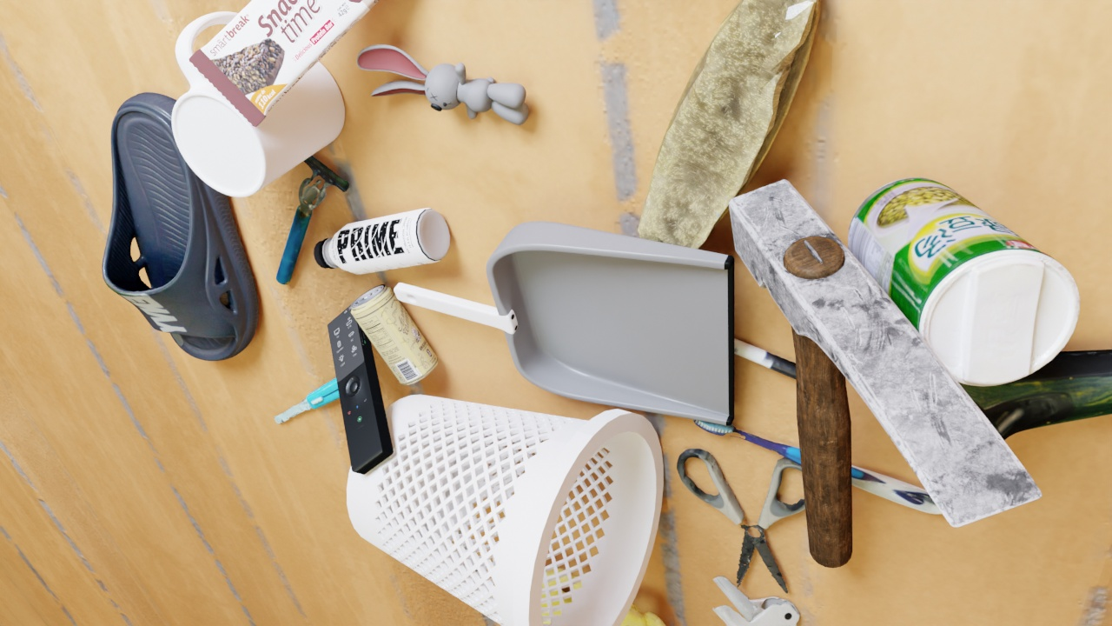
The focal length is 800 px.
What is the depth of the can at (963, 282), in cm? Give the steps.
Opposite edges: (893, 181), (1042, 367)
Physical size parallel to the image plane: about 12.0 cm
Size in the image = sqrt((1042 - 893)^2 + (367 - 181)^2) = 238 px
Depth = focal length * physical size / size in the image = 800 * 12.0 / 238 = 40.3 cm
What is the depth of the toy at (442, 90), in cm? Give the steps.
Opposite edges: (358, 66), (527, 106)
Physical size parallel to the image plane: about 11.3 cm
Size in the image = sqrt((527 - 358)^2 + (106 - 66)^2) = 174 px
Depth = focal length * physical size / size in the image = 800 * 11.3 / 174 = 52.0 cm
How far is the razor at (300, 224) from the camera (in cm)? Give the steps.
Opposite edges: (341, 176), (276, 279)
Physical size parallel to the image plane: about 9.9 cm
Size in the image = sqrt((341 - 276)^2 + (279 - 176)^2) = 122 px
Depth = focal length * physical size / size in the image = 800 * 9.9 / 122 = 64.9 cm
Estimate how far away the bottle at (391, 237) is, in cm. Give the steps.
Opposite edges: (314, 257), (449, 231)
Physical size parallel to the image plane: about 10.6 cm
Size in the image = sqrt((449 - 314)^2 + (257 - 231)^2) = 137 px
Depth = focal length * physical size / size in the image = 800 * 10.6 / 137 = 61.9 cm
